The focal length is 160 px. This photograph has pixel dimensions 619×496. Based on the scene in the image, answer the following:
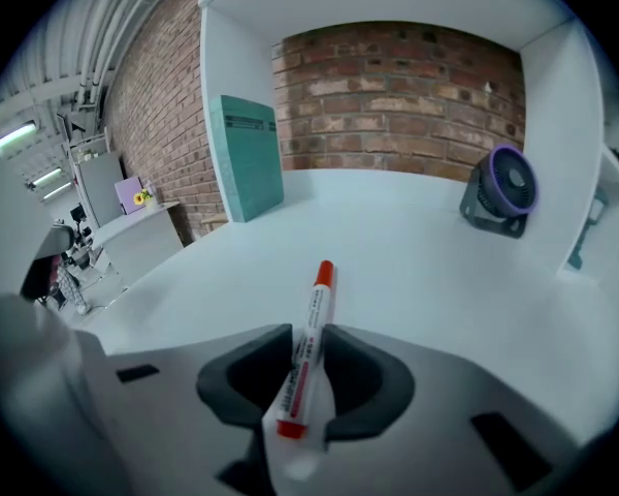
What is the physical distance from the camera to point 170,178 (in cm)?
79.5

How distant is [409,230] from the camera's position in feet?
0.791

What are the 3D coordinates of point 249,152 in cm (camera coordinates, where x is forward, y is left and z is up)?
(28.1, 12.5, 19.7)

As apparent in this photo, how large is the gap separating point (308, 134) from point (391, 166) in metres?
0.276

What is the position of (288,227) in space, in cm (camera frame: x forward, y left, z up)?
(27.8, 3.8, 3.6)

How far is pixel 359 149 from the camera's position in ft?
1.345

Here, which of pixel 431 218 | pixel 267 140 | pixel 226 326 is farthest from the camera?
pixel 267 140

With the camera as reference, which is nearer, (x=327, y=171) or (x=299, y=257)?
(x=299, y=257)

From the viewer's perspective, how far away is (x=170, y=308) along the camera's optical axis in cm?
13.1

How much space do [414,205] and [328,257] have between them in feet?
1.067

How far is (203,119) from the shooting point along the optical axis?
1.665 ft

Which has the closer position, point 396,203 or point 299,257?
point 299,257

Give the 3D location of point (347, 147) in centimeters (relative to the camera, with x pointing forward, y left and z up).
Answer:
(41.9, -11.4, 30.6)

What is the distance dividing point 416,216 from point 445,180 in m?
0.154

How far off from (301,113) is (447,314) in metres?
0.588

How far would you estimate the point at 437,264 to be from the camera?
0.166 m

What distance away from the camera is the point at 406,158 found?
14.69 inches

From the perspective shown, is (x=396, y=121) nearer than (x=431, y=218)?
No

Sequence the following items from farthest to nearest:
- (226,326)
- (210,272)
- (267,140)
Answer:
1. (267,140)
2. (210,272)
3. (226,326)

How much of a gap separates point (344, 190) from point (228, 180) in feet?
0.976

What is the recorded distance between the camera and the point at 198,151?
0.610m

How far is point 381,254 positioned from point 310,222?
145 mm

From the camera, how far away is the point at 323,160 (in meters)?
0.466
